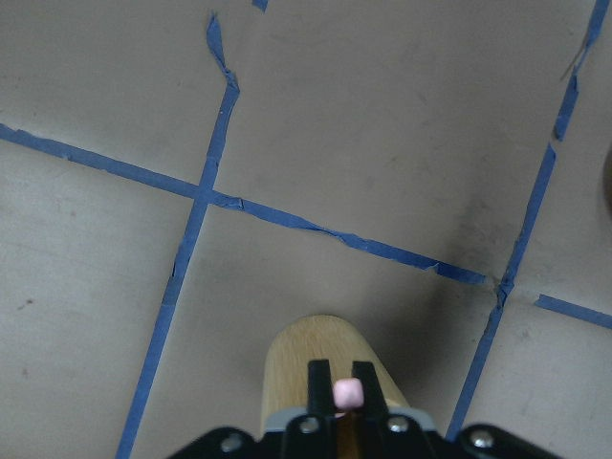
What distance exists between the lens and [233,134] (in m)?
0.311

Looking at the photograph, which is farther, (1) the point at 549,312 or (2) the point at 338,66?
(1) the point at 549,312

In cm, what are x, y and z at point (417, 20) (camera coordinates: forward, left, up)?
(31.3, -7.5, 14.6)

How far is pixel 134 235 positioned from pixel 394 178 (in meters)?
0.191

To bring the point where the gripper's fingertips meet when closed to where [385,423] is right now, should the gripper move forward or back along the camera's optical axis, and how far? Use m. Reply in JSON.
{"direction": "back", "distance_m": 0.046}

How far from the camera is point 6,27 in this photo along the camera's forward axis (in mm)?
293

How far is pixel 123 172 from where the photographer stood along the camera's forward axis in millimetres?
308

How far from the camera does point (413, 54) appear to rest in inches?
12.40

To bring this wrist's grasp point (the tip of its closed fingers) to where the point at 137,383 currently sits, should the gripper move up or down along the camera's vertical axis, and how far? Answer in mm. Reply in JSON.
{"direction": "down", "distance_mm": 55}

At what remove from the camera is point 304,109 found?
31.3 centimetres

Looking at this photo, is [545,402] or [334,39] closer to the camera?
[334,39]

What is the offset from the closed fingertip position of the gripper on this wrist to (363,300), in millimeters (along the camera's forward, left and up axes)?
(171, -28, 5)

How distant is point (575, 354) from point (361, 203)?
0.688ft

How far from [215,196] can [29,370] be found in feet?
0.604

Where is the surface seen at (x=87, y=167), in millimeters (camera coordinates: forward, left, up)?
(306, 155, 41)

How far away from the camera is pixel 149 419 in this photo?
32.7 centimetres

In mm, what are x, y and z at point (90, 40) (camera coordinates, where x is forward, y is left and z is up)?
(298, 150, 126)

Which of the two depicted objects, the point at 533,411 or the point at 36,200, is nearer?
the point at 36,200

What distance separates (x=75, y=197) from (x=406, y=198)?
23.5 centimetres

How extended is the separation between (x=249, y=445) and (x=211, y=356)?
9.13 inches

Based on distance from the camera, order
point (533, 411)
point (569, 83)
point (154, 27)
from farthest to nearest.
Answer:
point (533, 411)
point (569, 83)
point (154, 27)

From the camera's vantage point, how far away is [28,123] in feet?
0.983

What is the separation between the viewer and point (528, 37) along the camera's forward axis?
32.0 cm

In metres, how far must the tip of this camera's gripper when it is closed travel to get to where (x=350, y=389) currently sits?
0.020

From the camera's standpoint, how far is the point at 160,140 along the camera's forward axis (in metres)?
0.308

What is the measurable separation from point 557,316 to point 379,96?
21.9 centimetres

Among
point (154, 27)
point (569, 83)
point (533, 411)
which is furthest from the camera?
point (533, 411)
